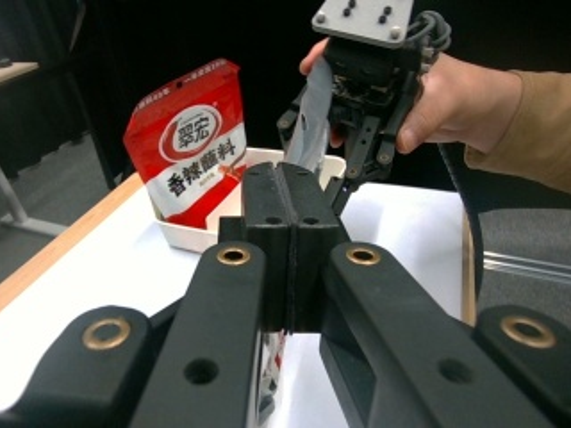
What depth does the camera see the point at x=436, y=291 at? From the lens, the point at x=436, y=291 is about 435 mm away.
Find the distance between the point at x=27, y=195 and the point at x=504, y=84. The 3D distance between the point at x=27, y=195 and the point at x=504, y=84 comes to 2340 mm.
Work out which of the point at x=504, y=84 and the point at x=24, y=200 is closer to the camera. In the comparison between the point at x=504, y=84 and the point at x=24, y=200, the closer to the camera is the point at x=504, y=84.
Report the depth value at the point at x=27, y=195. The distance between the lens and the point at x=27, y=195 is 2022 mm.
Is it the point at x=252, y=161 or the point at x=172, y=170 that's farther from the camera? Looking at the point at x=252, y=161 and the point at x=172, y=170, the one further back is the point at x=252, y=161.
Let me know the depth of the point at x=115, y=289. The camera is separated from the point at x=115, y=289 by 463 mm.
